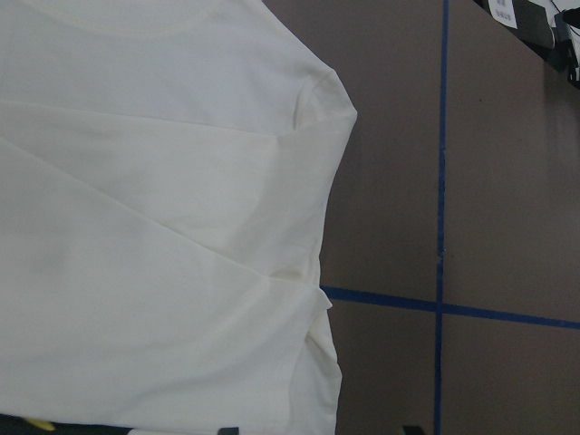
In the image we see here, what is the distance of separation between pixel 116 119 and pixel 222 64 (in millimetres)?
95

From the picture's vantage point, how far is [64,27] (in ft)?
0.851

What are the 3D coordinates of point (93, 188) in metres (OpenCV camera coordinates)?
(-0.120, -0.019, 0.257)

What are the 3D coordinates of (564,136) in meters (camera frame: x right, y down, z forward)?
(0.435, -0.133, 0.667)

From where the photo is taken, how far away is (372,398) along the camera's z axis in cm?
36.9

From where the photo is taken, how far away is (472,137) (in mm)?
512

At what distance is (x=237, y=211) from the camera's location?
314 millimetres

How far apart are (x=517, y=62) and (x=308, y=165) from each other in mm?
449

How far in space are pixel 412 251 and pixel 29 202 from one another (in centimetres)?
33.0

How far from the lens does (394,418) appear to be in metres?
0.381

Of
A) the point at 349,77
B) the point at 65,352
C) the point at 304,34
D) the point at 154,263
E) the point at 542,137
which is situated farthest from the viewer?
the point at 542,137

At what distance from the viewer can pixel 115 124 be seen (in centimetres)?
27.0

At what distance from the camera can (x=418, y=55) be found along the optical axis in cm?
46.7

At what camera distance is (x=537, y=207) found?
23.08 inches

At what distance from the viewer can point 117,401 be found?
24.8cm

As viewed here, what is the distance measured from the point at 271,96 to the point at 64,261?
0.649 ft

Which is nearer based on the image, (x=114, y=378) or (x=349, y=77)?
(x=114, y=378)

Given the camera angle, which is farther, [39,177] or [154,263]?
[154,263]

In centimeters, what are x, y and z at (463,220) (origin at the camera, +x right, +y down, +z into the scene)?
(19.7, 0.1, 47.9)

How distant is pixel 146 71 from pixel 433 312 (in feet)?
1.127

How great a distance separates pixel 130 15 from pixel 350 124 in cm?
18.1

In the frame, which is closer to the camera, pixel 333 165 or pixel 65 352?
pixel 65 352

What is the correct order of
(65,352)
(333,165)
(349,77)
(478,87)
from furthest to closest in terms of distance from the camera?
1. (478,87)
2. (349,77)
3. (333,165)
4. (65,352)
